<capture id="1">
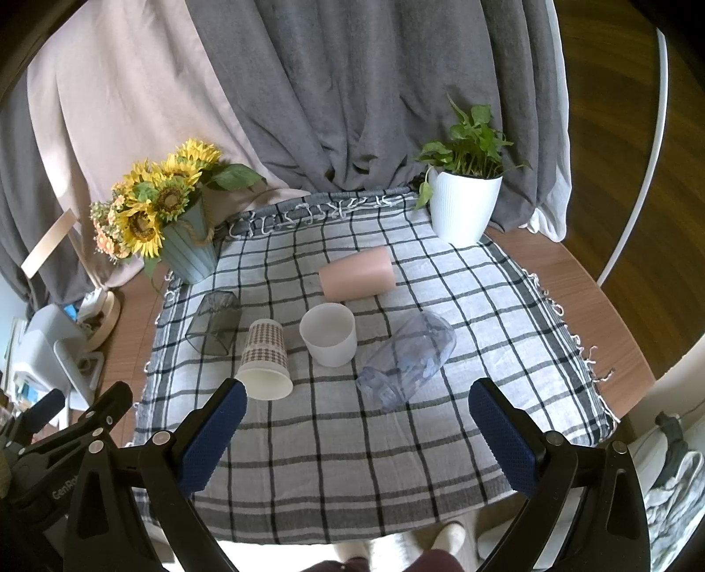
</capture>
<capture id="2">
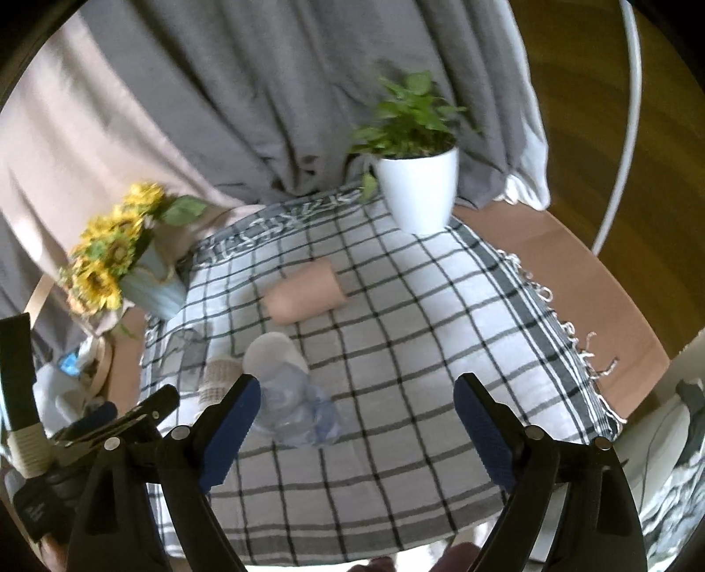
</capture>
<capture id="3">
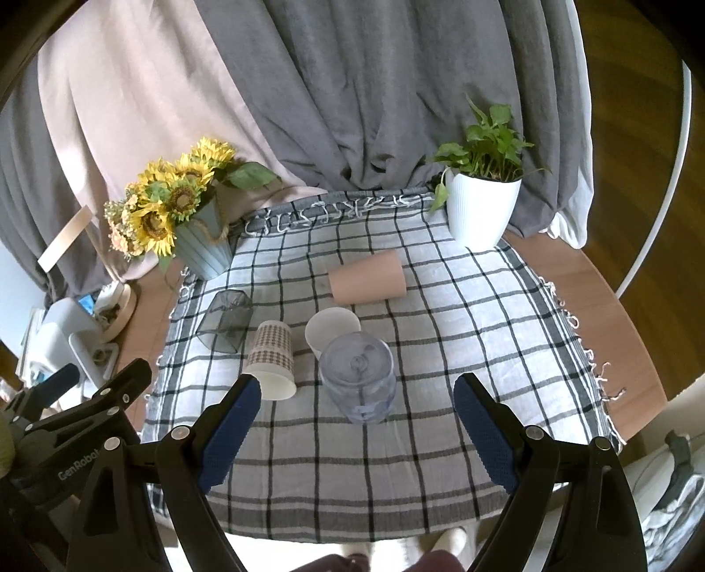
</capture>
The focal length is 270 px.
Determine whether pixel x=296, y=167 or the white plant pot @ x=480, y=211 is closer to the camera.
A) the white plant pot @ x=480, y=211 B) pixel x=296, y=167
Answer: A
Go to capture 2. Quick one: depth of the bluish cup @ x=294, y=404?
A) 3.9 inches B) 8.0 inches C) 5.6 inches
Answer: B
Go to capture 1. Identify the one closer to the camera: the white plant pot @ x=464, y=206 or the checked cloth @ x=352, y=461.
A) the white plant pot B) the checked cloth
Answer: B
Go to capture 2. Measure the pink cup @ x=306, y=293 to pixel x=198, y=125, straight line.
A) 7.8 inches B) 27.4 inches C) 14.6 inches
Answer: C
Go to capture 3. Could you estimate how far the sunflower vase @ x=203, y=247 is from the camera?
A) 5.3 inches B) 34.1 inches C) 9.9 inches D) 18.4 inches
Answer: D
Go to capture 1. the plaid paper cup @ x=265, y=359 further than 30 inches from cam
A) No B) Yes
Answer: A
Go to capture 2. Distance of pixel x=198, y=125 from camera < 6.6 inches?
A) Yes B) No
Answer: B
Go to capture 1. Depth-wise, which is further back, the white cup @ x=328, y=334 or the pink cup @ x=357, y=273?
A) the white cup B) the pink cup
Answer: B
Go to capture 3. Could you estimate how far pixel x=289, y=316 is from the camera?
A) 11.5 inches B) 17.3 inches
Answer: B
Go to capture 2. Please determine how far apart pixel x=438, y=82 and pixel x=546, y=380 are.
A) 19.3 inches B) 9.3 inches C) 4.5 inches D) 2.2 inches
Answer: A
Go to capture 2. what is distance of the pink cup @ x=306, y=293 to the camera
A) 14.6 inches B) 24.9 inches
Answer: A
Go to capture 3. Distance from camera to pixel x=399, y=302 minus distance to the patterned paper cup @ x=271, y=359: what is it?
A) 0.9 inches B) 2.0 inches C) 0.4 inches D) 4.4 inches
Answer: D
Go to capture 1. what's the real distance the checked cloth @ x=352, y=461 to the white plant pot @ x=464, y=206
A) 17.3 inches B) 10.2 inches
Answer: A
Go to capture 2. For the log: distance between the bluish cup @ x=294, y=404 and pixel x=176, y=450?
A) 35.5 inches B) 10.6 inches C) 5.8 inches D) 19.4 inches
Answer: C
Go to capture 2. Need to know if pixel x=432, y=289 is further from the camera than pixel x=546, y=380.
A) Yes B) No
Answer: A
